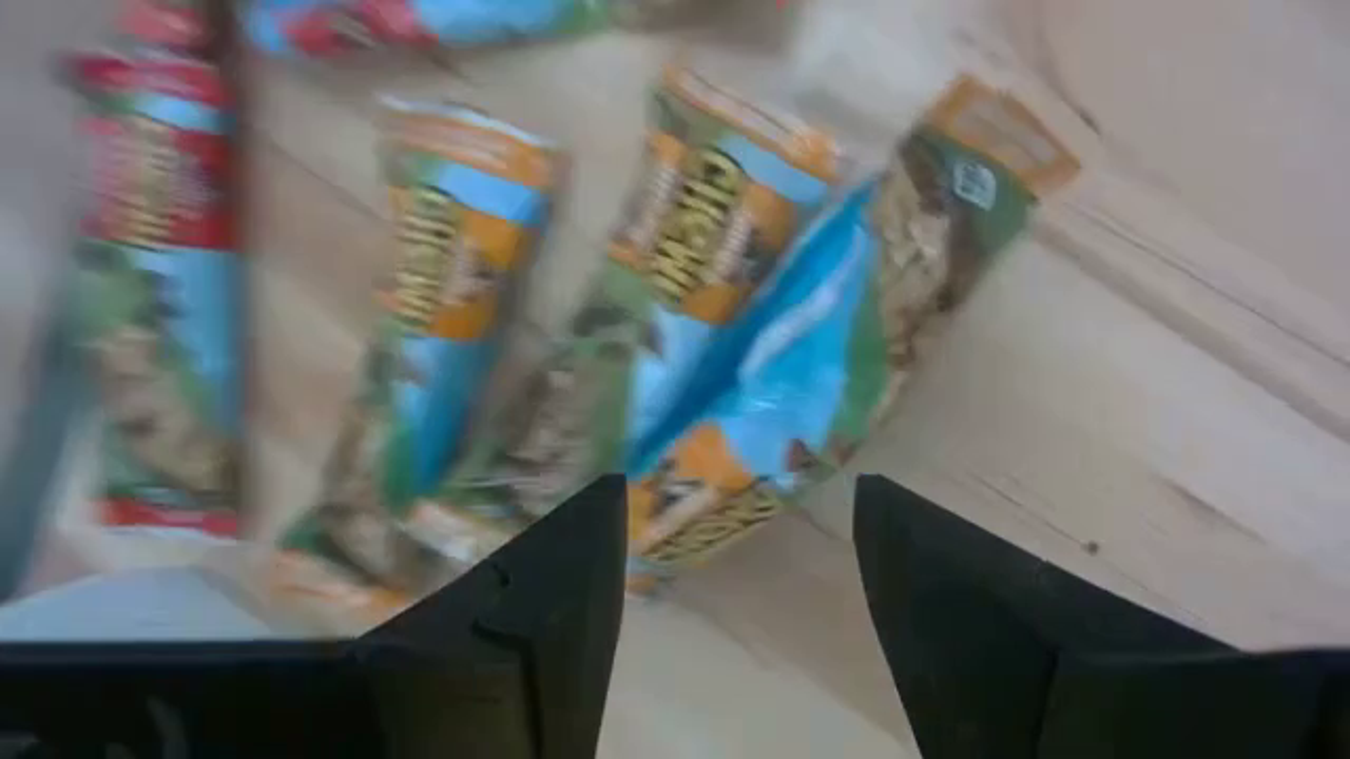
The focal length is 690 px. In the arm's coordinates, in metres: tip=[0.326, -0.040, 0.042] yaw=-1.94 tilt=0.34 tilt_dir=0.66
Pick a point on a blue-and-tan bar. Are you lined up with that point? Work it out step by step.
Blue-and-tan bar: pixel (794, 346)
Where the gripper would land: (779, 443)
Offset right in the picture: about 0.002 m
Offset up in the picture: about 0.019 m
Picture right, in the arm's axes = (cos(yaw), sin(yaw)) = (cos(-1.94), sin(-1.94)) = (-0.361, -0.933)
Picture up, in the arm's axes = (-sin(yaw), cos(yaw)) = (0.933, -0.361)
Move = offset right * picture right + offset up * picture up = 0.002 * (-0.361, -0.933) + 0.019 * (0.933, -0.361) = (0.017, -0.009) m
Target = tip + move = (0.326, -0.040) + (0.017, -0.009) = (0.343, -0.049) m
Length of the move = sqrt(0.017^2 + (-0.009)^2) = 0.019 m
Lined up (within 0.02 m)? 0.019 < 0.02, so yes
